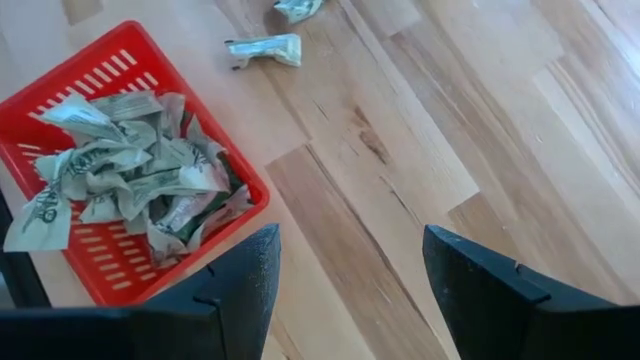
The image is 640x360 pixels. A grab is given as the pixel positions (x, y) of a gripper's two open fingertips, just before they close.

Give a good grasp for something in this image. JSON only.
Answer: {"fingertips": [[262, 75], [263, 27]]}

